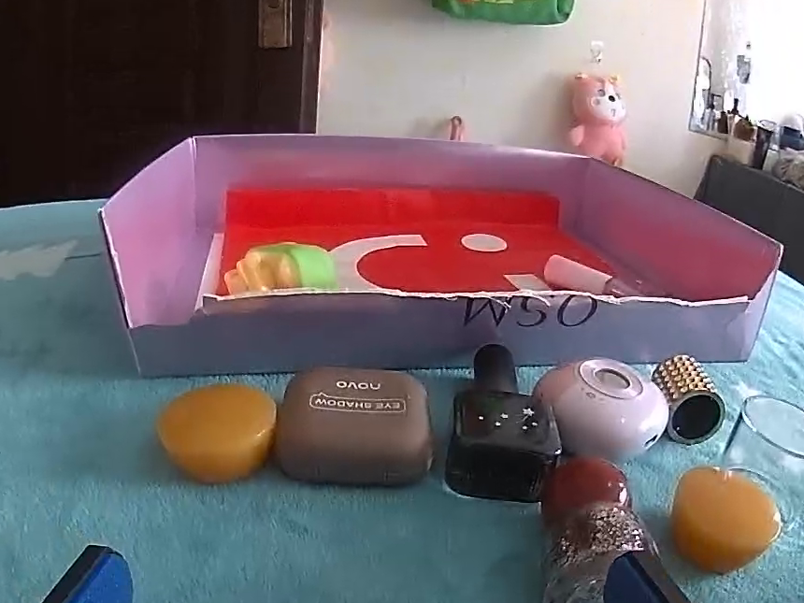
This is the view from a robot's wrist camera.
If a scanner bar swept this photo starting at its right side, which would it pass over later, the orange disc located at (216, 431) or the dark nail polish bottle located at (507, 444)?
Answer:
The orange disc
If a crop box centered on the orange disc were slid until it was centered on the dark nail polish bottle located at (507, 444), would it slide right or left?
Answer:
Right
